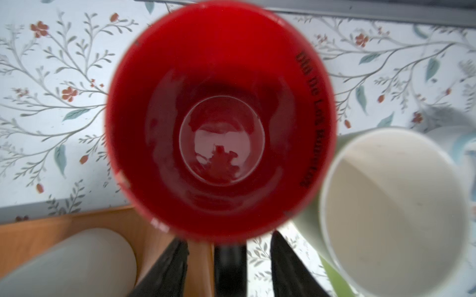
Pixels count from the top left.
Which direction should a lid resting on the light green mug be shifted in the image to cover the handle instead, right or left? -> left
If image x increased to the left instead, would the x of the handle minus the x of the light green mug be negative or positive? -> positive
